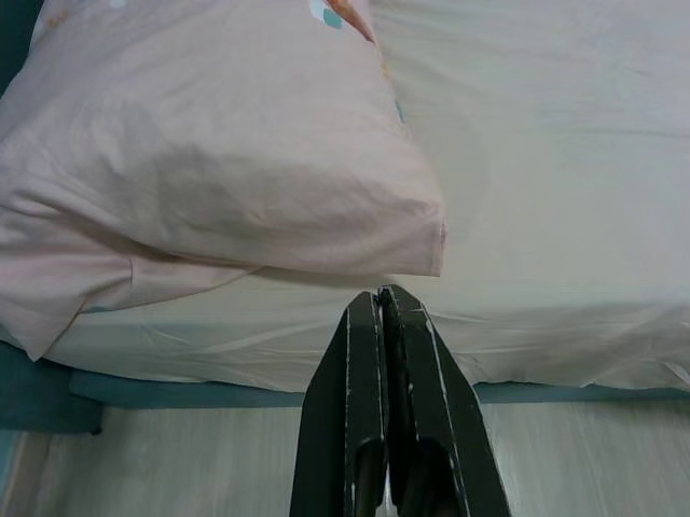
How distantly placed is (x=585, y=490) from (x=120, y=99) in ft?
2.986

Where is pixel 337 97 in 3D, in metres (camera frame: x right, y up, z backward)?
(-0.003, 0.126, -0.349)

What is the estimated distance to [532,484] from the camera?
0.746 metres

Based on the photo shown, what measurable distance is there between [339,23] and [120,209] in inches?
10.72

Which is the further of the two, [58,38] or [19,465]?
[19,465]

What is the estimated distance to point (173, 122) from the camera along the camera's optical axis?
1.026 feet

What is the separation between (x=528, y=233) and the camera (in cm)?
42.5

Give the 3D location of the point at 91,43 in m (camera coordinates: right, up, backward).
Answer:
(-0.209, 0.177, -0.364)

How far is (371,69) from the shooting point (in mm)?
400

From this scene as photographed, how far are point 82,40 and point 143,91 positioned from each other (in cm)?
10.2

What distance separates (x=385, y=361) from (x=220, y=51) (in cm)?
35.1

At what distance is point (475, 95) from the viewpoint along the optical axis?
50.8 centimetres

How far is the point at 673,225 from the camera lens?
1.407ft

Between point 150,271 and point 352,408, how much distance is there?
1.202 ft

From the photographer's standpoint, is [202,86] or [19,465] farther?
[19,465]

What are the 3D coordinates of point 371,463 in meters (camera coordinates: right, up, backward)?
(0.005, -0.033, -0.066)

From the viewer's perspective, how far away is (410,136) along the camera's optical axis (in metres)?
0.375

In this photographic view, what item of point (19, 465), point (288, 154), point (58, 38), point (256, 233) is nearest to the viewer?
point (288, 154)

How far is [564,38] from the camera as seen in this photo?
56.3 centimetres

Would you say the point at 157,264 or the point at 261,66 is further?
the point at 157,264

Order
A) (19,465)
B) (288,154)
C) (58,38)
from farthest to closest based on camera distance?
(19,465) → (58,38) → (288,154)

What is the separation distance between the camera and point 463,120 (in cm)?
48.9

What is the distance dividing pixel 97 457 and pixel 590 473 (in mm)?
876
